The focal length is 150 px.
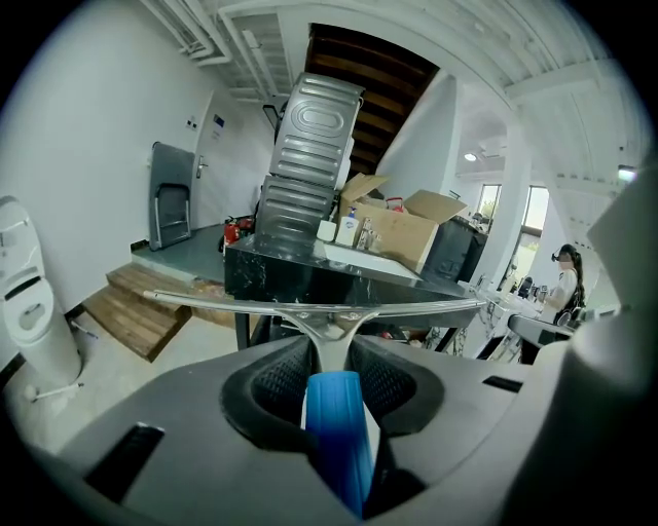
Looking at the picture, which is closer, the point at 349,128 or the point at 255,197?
the point at 349,128

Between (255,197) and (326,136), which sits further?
(255,197)

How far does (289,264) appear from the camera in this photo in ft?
1.35

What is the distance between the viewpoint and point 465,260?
1417mm

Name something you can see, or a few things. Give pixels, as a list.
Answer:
- blue handle [339,442]
- blade [307,306]

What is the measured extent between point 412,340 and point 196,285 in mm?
1770

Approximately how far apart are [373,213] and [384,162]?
2.22m

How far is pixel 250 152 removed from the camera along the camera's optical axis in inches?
110.58

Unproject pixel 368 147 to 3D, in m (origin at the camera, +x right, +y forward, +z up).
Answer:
(0.611, 2.078, 1.810)

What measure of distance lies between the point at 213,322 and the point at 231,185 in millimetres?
2805

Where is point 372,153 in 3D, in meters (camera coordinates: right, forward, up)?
(0.687, 2.140, 1.742)

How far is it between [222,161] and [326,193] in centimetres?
248.6

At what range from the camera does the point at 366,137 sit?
184.3 centimetres

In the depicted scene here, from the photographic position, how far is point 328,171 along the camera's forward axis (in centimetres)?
99.8

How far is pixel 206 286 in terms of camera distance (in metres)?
1.03

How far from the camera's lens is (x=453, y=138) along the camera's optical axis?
0.90m

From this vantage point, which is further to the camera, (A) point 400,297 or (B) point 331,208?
(B) point 331,208

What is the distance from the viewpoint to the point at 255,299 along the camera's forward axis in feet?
1.44
